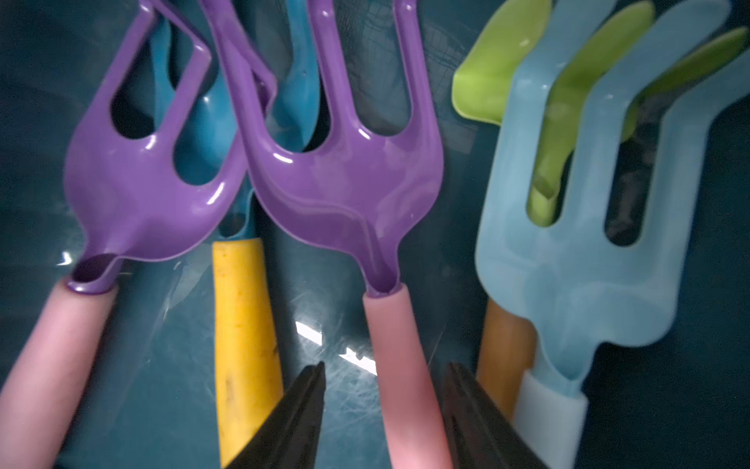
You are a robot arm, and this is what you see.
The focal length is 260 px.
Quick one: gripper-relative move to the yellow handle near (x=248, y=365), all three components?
0.048 m left; 0.004 m up; 0.003 m forward.
